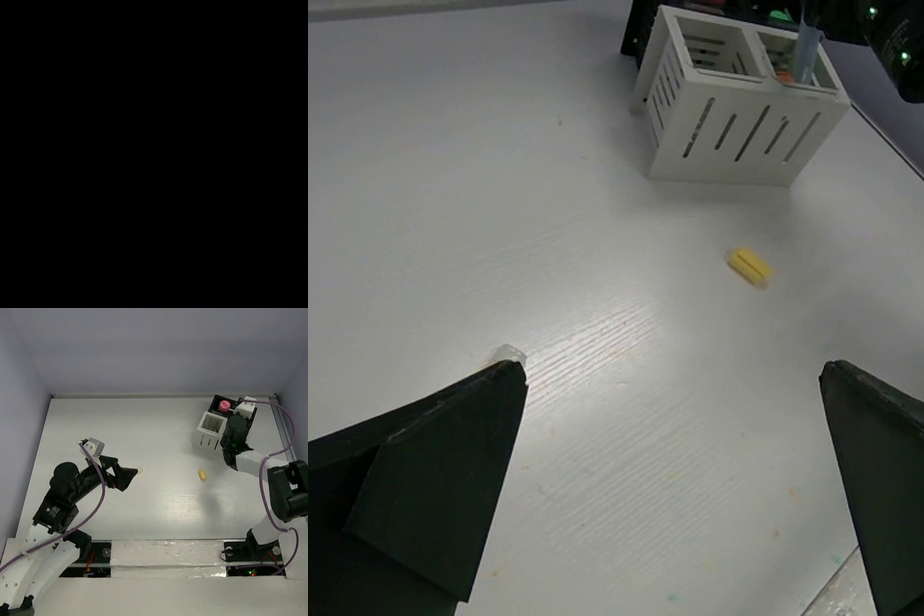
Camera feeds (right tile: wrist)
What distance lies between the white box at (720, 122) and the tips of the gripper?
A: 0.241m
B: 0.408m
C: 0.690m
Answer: B
